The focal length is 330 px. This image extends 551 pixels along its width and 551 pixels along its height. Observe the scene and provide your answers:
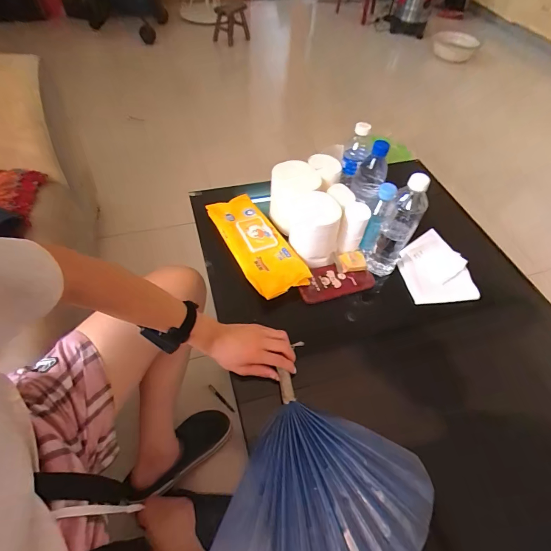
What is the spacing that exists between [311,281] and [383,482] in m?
0.364

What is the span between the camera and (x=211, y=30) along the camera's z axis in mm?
1953

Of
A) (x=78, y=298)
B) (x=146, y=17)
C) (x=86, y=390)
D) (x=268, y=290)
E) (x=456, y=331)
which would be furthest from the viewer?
(x=146, y=17)

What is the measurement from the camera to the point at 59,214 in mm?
882

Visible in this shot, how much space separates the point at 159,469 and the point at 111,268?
512 mm

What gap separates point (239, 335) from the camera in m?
0.569

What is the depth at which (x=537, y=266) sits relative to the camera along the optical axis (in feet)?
4.422

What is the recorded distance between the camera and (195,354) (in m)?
1.026

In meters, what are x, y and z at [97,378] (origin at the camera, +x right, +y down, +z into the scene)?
(-0.298, 0.172, 0.561)

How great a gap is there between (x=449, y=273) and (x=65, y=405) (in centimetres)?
75.8

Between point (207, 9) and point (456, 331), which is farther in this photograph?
point (207, 9)

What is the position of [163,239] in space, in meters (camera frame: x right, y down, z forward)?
(-0.437, -0.141, 1.300)

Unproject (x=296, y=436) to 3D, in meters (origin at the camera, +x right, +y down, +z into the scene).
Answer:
(0.033, 0.251, 0.522)

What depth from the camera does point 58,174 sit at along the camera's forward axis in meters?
0.905

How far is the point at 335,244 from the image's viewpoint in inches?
28.83

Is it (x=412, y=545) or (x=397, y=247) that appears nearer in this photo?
(x=412, y=545)

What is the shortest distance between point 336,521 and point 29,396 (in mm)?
484

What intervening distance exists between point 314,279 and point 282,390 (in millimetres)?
249

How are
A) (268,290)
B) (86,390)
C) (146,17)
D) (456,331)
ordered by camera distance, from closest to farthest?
(86,390), (268,290), (456,331), (146,17)

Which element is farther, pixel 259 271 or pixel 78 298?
pixel 259 271

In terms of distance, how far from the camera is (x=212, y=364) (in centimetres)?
100.9

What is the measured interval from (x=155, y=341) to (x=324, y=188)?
0.451m

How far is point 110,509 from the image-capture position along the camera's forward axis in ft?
1.638
